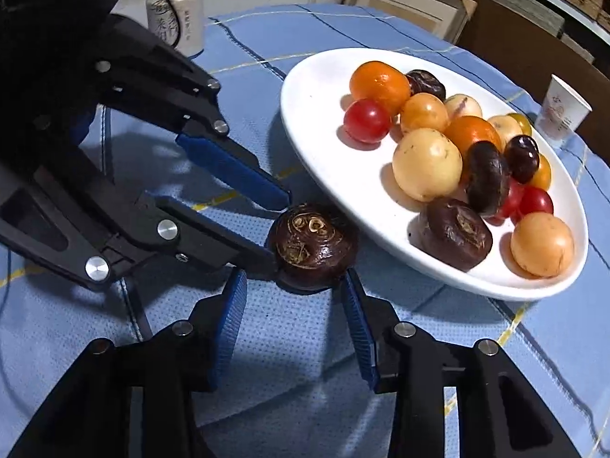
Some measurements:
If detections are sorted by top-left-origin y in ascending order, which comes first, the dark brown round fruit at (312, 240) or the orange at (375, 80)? the orange
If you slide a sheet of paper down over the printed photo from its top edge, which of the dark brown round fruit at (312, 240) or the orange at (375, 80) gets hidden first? the orange
